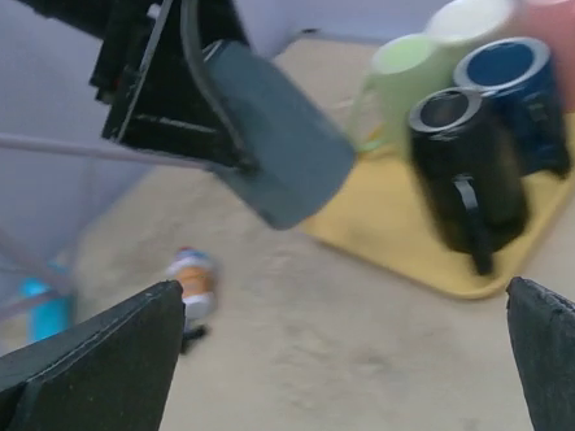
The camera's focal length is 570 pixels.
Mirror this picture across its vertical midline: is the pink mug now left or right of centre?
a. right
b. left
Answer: b.
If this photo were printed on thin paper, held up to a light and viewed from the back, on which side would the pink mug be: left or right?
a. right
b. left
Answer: b.
